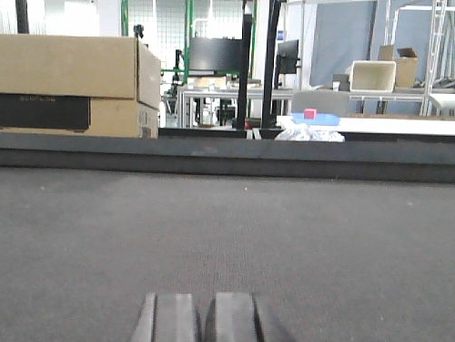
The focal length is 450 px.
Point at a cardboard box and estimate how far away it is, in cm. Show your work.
Pixel: (86, 86)
Edge pixels: (45, 132), (48, 35)
Apparent size = √((48 - 45)² + (132 - 35)²) = 97 px
True size ≈ 20.7 cm
Distance = focal length × true size / apparent size = 450 × 20.7 / 97 = 96.0 cm
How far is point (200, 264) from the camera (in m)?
0.553
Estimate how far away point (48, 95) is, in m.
1.002
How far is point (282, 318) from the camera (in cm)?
43.5
